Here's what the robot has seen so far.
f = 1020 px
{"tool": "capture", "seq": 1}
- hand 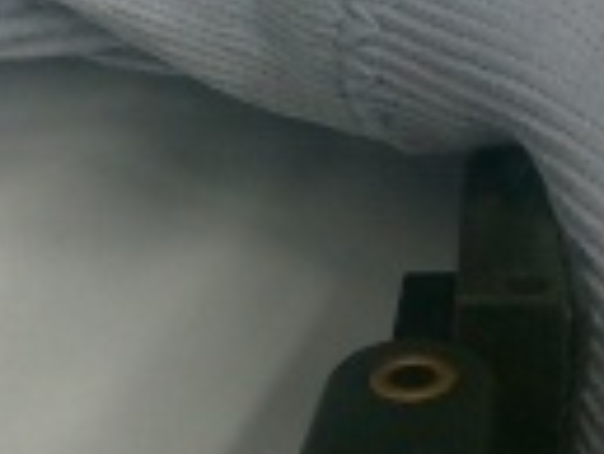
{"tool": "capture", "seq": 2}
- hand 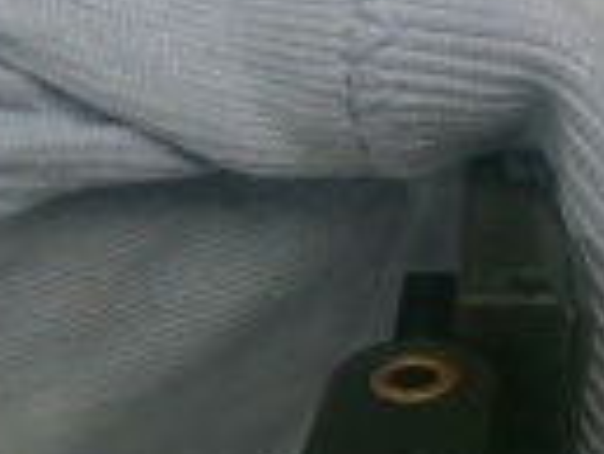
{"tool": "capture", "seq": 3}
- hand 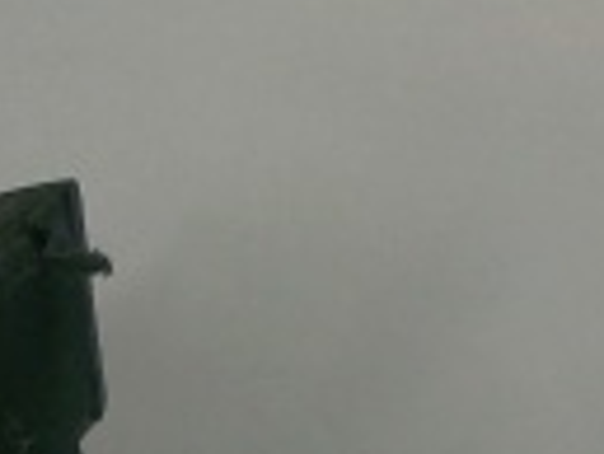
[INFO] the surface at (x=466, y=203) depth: 17.2 cm
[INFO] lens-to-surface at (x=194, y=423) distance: 15.4 cm
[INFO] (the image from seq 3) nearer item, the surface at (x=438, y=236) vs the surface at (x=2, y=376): The surface at (x=2, y=376)
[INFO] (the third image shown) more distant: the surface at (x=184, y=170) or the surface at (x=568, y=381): The surface at (x=184, y=170)
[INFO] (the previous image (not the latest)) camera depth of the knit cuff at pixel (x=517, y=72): 9.1 cm
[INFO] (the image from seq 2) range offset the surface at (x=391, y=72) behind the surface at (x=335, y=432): 2.2 cm
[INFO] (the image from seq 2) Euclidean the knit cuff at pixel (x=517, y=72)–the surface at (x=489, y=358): 2.8 cm
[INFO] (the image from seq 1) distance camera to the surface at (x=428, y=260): 12.4 cm
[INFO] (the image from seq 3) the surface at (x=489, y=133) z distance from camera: 18.1 cm
